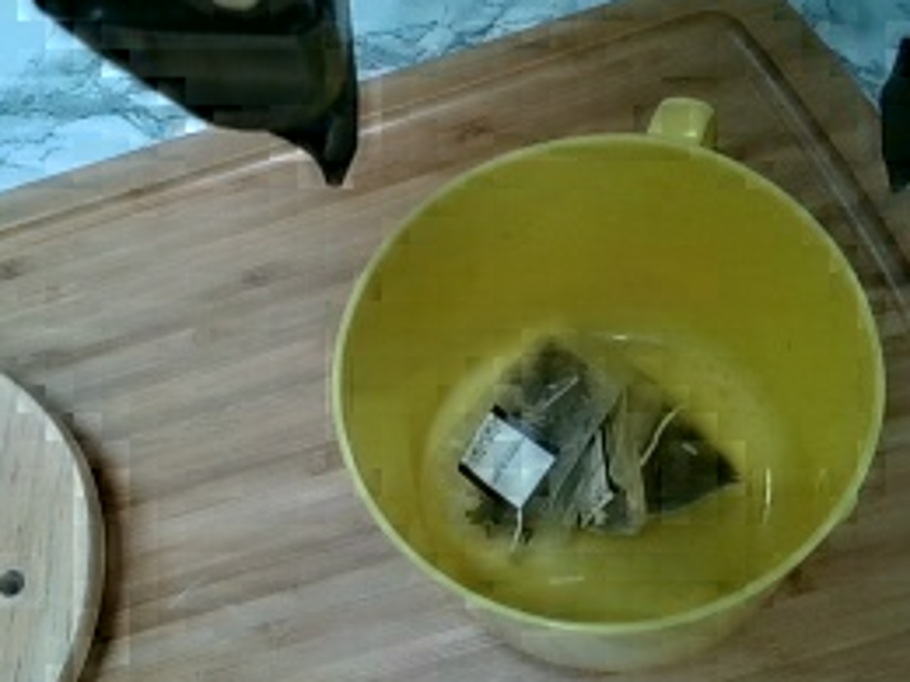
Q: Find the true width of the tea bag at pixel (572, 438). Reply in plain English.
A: A grasp on the tea bag at pixel (572, 438) requires a jaw opening of about 5.5 cm.
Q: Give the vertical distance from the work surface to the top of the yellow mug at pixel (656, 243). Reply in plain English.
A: The top of the yellow mug at pixel (656, 243) is 10.2 cm above the work surface.
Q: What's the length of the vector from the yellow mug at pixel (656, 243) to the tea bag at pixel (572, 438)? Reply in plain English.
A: Straight-line distance, the yellow mug at pixel (656, 243) to the tea bag at pixel (572, 438): 5.1 cm.
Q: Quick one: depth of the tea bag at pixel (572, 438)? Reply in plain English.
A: By my estimate, the tea bag at pixel (572, 438) is 26.4 cm from the camera.
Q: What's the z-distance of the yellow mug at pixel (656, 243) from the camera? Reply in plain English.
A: The depth of the yellow mug at pixel (656, 243) is 25.9 cm.
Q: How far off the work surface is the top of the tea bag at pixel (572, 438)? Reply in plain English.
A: The top of the tea bag at pixel (572, 438) is 4.9 cm above the work surface.
